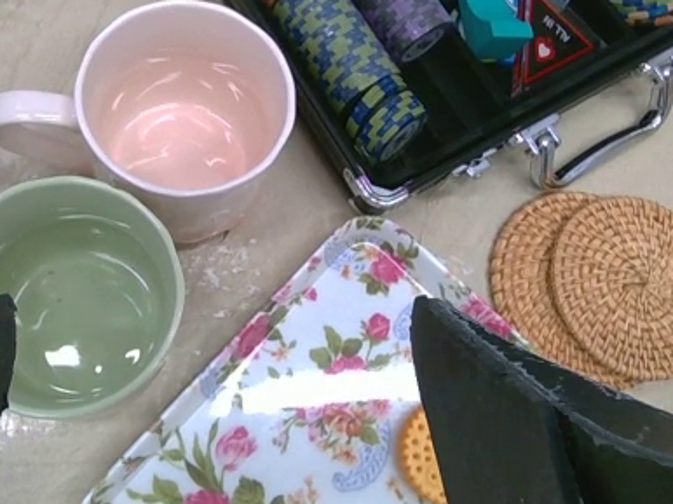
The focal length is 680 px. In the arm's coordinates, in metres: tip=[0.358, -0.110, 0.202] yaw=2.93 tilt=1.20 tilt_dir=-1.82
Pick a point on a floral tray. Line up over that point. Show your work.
Floral tray: at (262, 499)
Spot straight below the gripper: (185, 384)
Offset right in the image: about 0.036 m
Offset up in the image: about -0.049 m
Image right, in the arm's axes = (cos(yaw), sin(yaw)) = (cos(2.93), sin(2.93)) = (-0.978, 0.210)
Image up, in the arm's axes = (-sin(yaw), cos(yaw)) = (-0.210, -0.978)
Move = offset right * image right + offset up * image up = 0.036 * (-0.978, 0.210) + (-0.049) * (-0.210, -0.978) = (-0.025, 0.055) m
New position = tip + move = (0.358, -0.110) + (-0.025, 0.055) = (0.333, -0.055) m
Distance to move = sqrt((-0.025)^2 + 0.055^2) = 0.060 m
Lined up already (within 0.02 m)? 0.060 >= 0.02, so no
